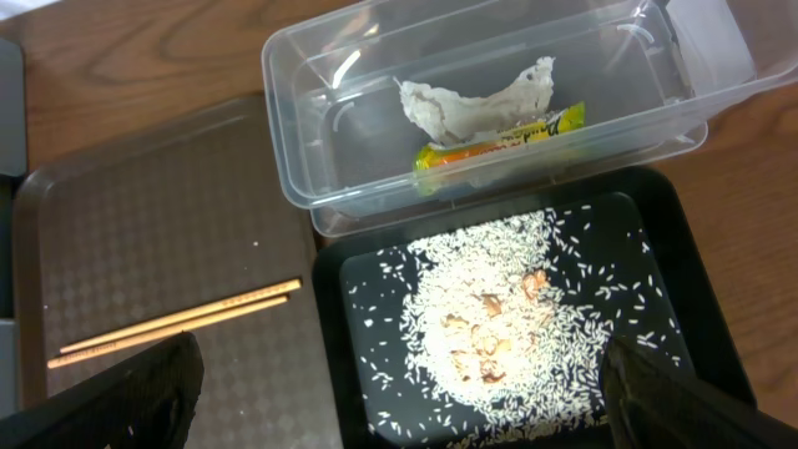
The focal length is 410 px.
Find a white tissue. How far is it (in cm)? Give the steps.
Pixel: (450, 116)
Endpoints: (407, 117), (552, 91)
Span in the image = √((552 − 407)² + (117 − 91)²) = 147 px
True span ≈ 11.8 cm
Depth = focal length × true span / span in the image = 410 × 11.8 / 147 = 32.9 cm
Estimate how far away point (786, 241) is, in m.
0.30
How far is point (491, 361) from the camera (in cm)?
31.7
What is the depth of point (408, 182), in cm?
25.8
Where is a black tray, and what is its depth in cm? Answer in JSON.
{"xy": [639, 186], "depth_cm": 30.8}
